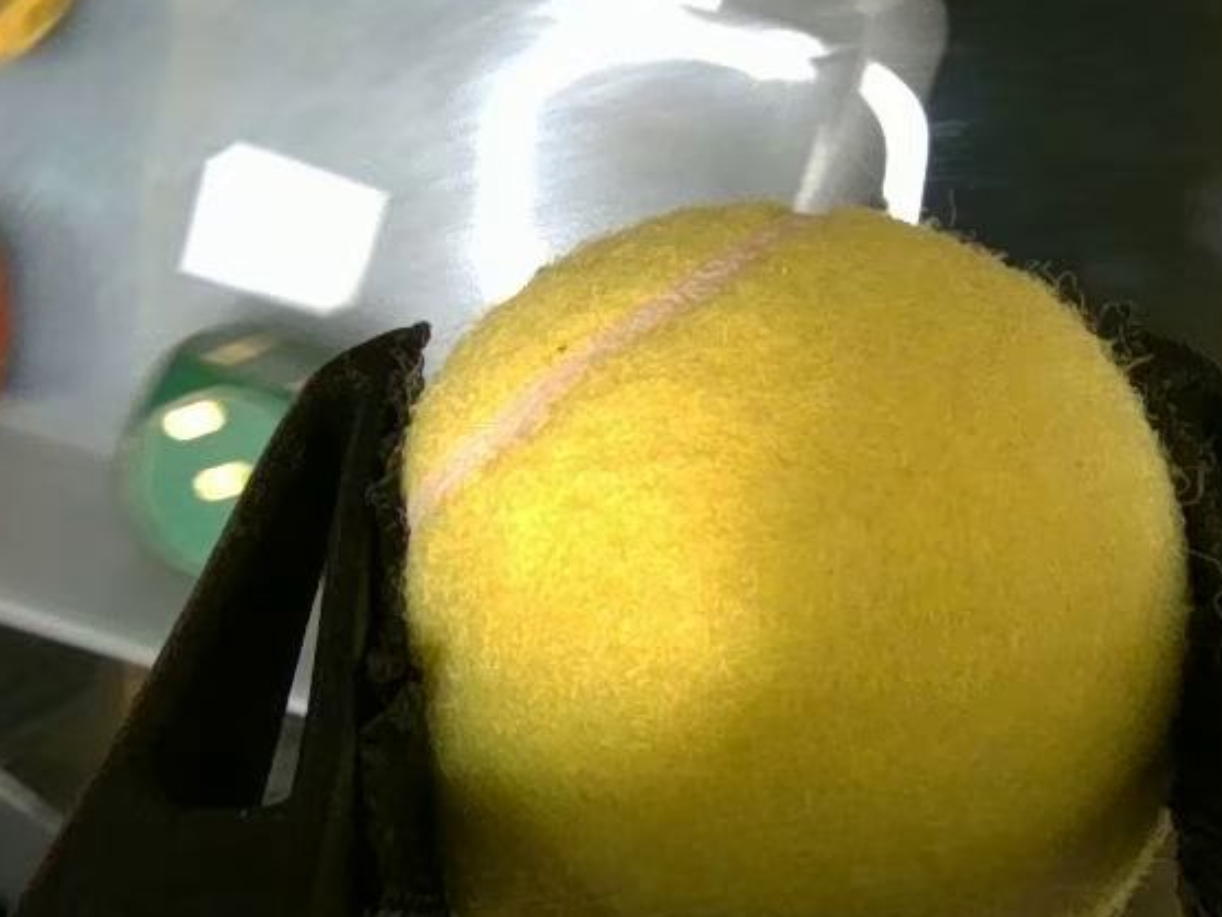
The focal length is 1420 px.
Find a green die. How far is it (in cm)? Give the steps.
Position in the image: (236, 370)
Opposite edges: (141, 536), (263, 330)
Size in pixels = √((263 - 141)² + (536 - 330)²) = 239 px
Real size ≈ 5.6 cm
Depth = focal length · real size / size in pixels = 1420 · 5.6 / 239 = 33.3 cm
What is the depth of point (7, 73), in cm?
35.6
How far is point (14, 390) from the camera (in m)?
0.375
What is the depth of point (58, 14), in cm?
34.4
